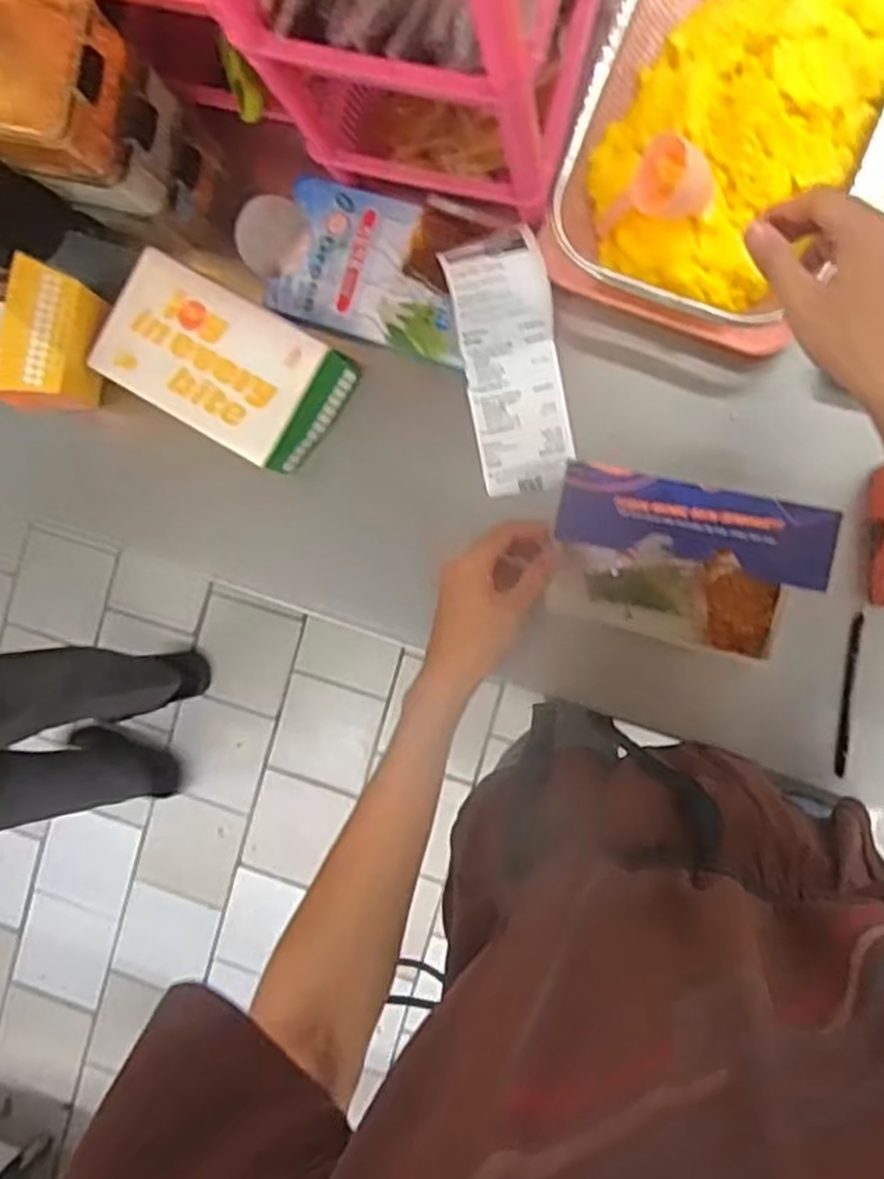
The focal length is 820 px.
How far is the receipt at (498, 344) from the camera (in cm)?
66.0
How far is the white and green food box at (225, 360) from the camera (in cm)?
67.4
